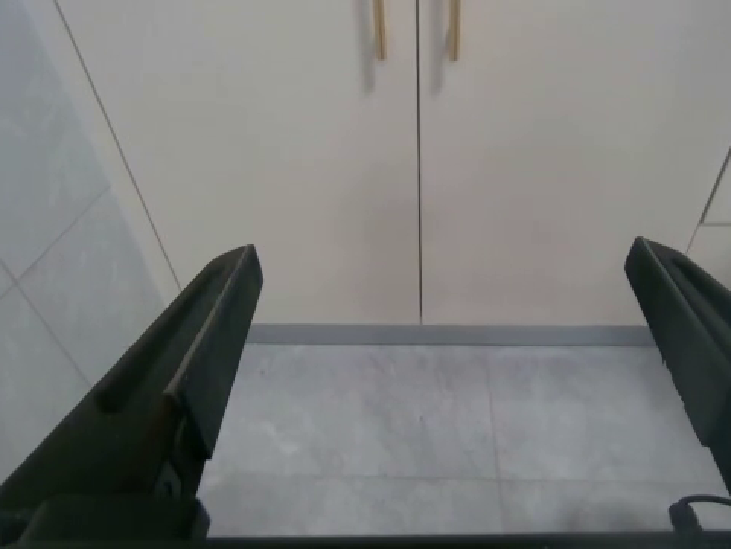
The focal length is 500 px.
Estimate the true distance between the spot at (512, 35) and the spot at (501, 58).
1.1 inches
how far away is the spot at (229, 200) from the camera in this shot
28.9 inches
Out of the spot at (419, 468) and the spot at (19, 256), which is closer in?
The spot at (19, 256)
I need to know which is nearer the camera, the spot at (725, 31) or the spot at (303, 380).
The spot at (725, 31)
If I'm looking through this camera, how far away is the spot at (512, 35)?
21.8 inches
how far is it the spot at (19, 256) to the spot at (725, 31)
32.7 inches
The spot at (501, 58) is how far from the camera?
22.5 inches
